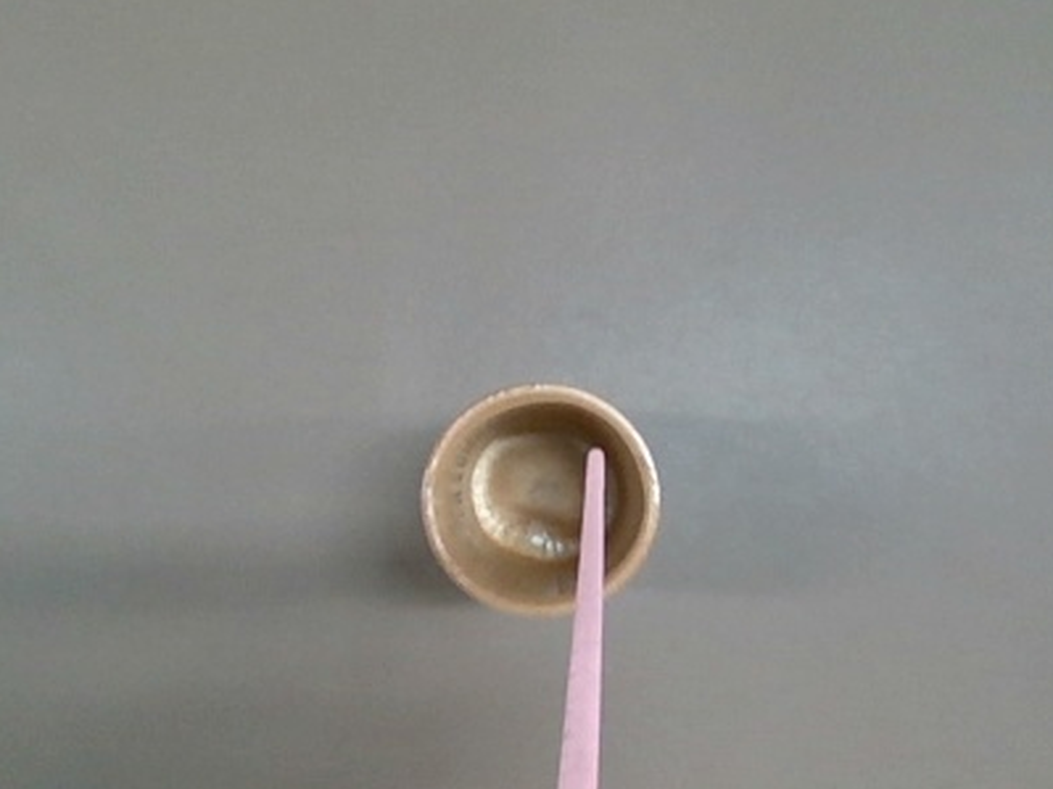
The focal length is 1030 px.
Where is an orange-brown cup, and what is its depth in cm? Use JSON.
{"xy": [542, 505], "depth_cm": 43.7}
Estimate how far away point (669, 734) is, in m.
0.478
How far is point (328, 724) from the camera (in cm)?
47.0
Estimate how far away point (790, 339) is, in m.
0.468
